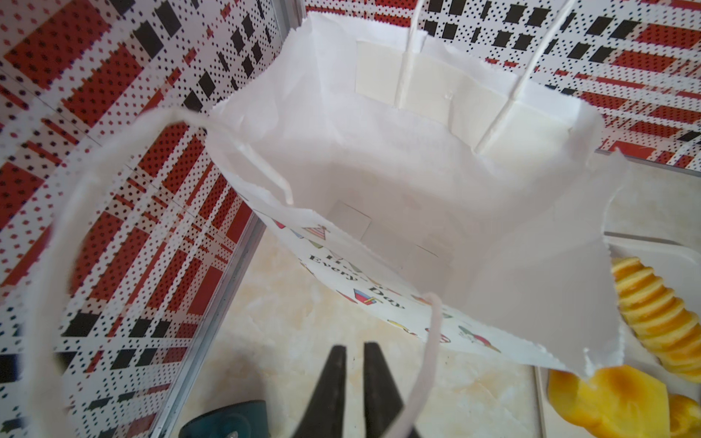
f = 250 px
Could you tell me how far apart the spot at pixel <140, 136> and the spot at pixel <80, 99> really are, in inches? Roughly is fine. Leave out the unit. 2
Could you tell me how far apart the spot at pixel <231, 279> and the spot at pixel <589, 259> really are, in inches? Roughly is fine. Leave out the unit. 17
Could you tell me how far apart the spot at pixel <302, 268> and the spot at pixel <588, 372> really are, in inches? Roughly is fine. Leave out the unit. 13
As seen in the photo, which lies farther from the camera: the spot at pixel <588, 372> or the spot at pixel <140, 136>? spot at pixel <140, 136>
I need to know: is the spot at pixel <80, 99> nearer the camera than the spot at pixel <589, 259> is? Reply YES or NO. NO
